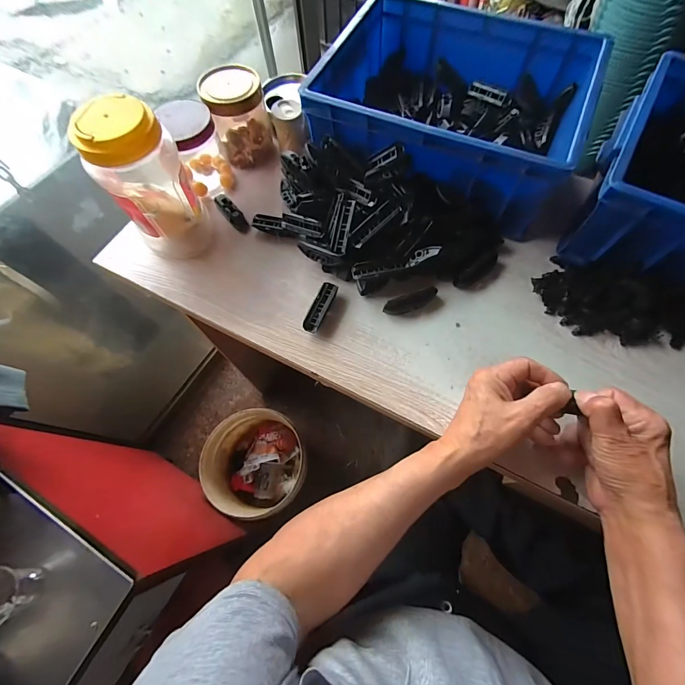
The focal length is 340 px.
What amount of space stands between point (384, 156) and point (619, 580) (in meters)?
0.506

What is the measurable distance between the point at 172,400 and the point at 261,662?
0.998 meters

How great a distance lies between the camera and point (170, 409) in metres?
1.113

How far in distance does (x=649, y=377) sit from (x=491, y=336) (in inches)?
7.13

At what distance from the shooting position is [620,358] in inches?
16.04

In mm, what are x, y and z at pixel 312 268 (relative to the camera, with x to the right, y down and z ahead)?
(-41, -100, 468)

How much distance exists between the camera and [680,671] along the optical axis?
24.2 centimetres

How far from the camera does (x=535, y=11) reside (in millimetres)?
1229

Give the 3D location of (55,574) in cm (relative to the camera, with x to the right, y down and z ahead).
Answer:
(-33.5, 27.1, 41.1)

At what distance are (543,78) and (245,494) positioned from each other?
1141 mm

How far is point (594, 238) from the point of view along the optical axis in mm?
414

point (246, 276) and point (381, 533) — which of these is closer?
point (381, 533)

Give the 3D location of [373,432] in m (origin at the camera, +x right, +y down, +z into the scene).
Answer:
(0.103, 0.289, 1.113)

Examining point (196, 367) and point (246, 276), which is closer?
point (246, 276)

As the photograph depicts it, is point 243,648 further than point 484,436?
No

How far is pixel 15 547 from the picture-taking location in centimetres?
44.4

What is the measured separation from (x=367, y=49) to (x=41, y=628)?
99.2 cm

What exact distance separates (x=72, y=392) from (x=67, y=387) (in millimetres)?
23

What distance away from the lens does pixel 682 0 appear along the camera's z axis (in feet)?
2.969

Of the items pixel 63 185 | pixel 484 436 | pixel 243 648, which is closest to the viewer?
pixel 243 648

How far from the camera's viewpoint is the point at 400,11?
508mm

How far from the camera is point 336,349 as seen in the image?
1.405 feet

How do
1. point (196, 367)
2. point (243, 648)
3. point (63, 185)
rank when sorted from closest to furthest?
point (243, 648), point (63, 185), point (196, 367)
